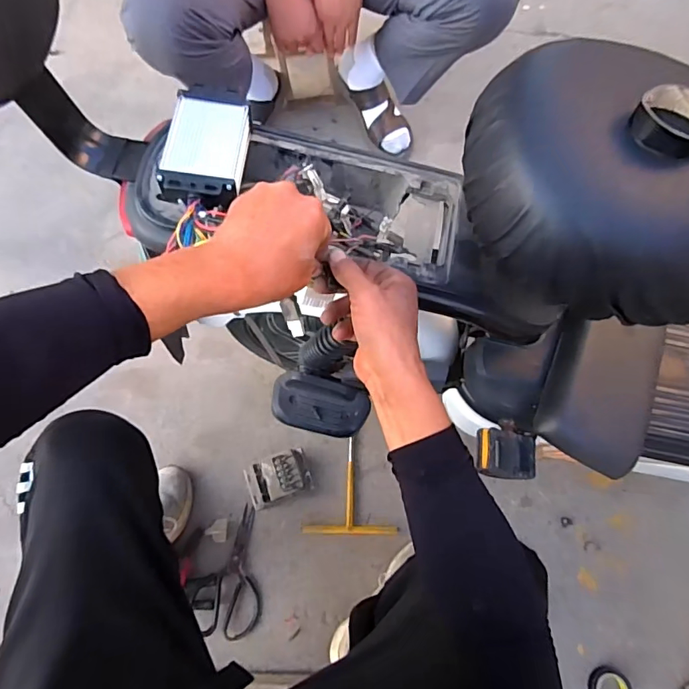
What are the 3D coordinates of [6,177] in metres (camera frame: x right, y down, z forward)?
(-0.835, -0.412, 1.193)

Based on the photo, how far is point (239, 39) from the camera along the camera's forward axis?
907 millimetres

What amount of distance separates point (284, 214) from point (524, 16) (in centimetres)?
157.3

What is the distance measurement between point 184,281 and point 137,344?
4.7 centimetres

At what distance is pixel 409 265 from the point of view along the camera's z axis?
19.23 inches

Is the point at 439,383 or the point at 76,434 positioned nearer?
the point at 76,434

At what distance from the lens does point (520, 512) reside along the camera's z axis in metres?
0.924

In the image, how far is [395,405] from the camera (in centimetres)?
40.1

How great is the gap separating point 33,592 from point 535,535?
805mm

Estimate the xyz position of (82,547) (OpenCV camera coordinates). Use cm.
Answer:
(-24.2, 18.8, 44.7)

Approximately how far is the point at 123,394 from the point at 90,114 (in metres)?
0.758

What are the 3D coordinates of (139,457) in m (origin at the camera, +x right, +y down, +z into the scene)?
(-0.220, 0.120, 0.517)

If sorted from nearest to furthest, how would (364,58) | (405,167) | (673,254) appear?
1. (673,254)
2. (405,167)
3. (364,58)

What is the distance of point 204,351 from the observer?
1.033 m

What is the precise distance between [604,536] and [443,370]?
52.4 centimetres

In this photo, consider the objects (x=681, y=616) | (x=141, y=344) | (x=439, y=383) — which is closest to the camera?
(x=141, y=344)

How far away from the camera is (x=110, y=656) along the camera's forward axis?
0.435 m

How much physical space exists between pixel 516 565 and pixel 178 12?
34.06 inches

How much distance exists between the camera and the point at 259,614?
844 mm

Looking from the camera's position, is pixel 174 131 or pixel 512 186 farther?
pixel 174 131

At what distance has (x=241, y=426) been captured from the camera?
0.999 m

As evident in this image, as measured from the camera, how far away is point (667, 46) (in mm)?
1372

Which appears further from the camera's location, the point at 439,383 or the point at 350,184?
the point at 439,383
